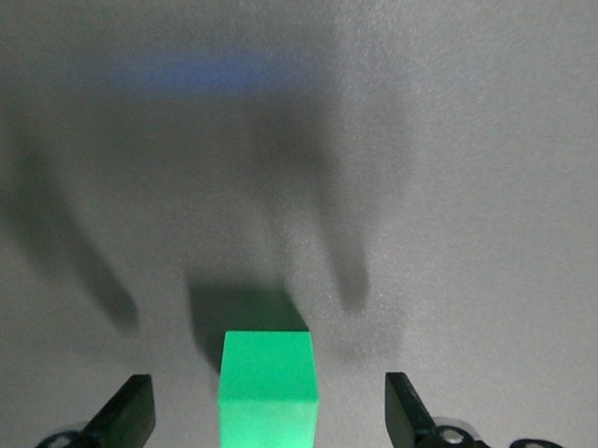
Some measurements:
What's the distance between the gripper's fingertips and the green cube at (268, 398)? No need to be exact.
3 centimeters away.

